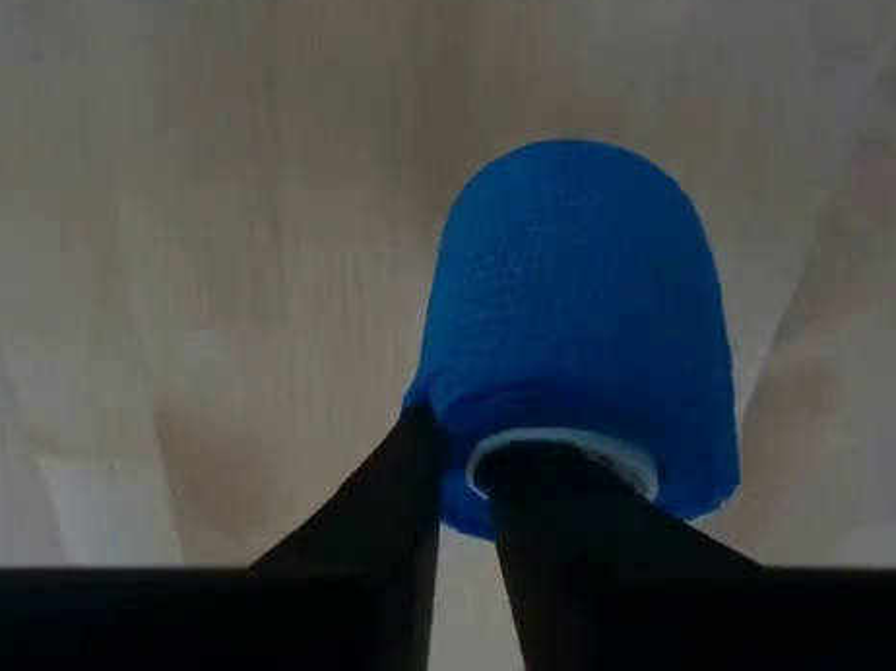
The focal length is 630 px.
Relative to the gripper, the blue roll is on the right.
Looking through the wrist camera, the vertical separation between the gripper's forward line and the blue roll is 2.4 centimetres up.
